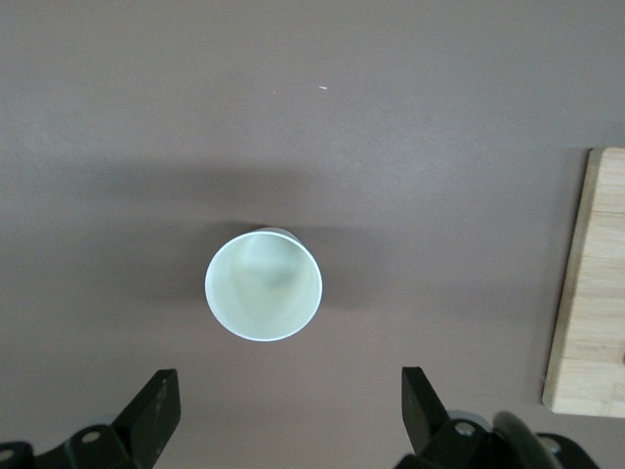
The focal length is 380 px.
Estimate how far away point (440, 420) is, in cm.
11.3
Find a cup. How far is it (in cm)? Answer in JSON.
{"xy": [264, 285], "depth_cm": 32.7}
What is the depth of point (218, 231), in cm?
32.3
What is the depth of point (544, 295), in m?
0.335
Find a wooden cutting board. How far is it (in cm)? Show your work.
Position in the image: (584, 385)
Opposite edges: (583, 181), (583, 414)
Apparent size = 414 - 181 = 233 px
True size ~ 21.1 cm
Depth = focal length * true size / apparent size = 380 * 21.1 / 233 = 34.4 cm
